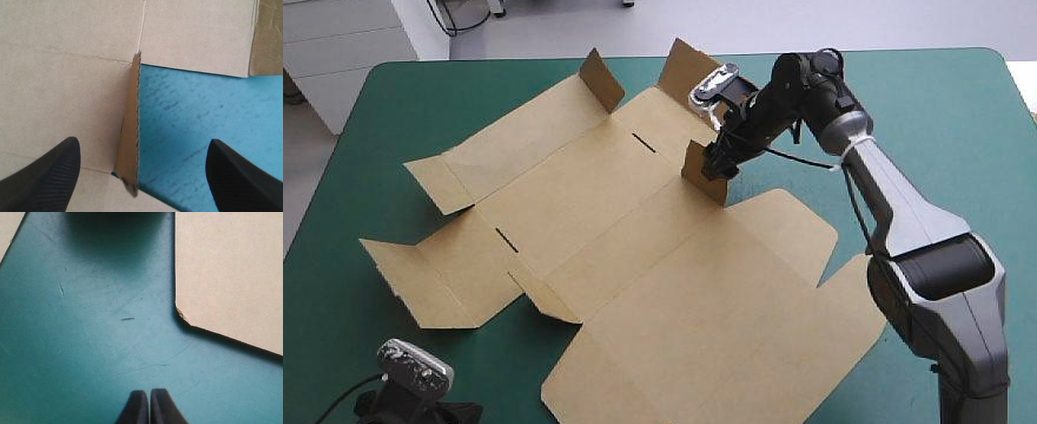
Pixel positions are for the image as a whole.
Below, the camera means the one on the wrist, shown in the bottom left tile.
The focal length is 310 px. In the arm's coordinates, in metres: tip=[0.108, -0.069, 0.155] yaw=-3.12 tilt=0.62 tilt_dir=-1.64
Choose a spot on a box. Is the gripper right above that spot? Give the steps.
Box: pixel (262, 278)
Where the gripper would land: (141, 412)
Gap right in the image ≈ 0.092 m
Gap up in the image ≈ 0.094 m
Image right, in the arm's axes = (cos(yaw), sin(yaw)) = (cos(-3.12), sin(-3.12)) = (-1.000, -0.022)
Image up, in the arm's axes = (-sin(yaw), cos(yaw)) = (0.022, -1.000)
Move = gap right · image right + gap up · image up = 0.092 · (-1.000, -0.022) + 0.094 · (0.022, -1.000) = (-0.090, -0.096) m
Target = tip + move = (0.108, -0.069) + (-0.090, -0.096) = (0.018, -0.165) m
Distance to move = √((-0.090)² + (-0.096)²) = 0.132 m
Lined up (within 0.02 m)? 0.132 ≥ 0.02, so no
